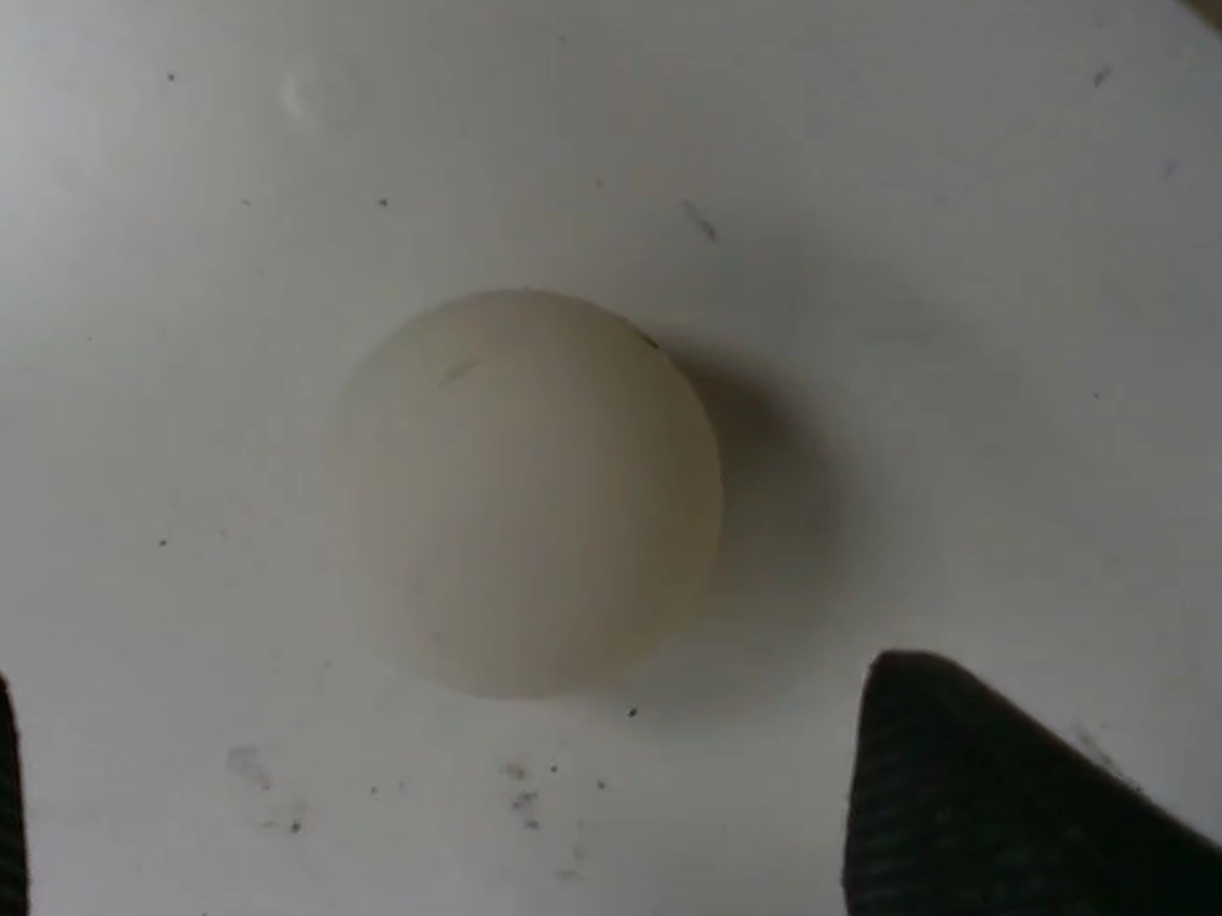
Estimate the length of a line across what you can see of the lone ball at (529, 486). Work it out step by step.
Actual span ≈ 4.3 cm
Endpoints: (458, 299), (602, 678)
Apparent span = √((602 - 458)² + (678 - 299)²) = 405 px
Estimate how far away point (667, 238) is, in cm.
18.3
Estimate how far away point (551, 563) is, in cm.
15.0
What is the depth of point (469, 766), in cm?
18.5
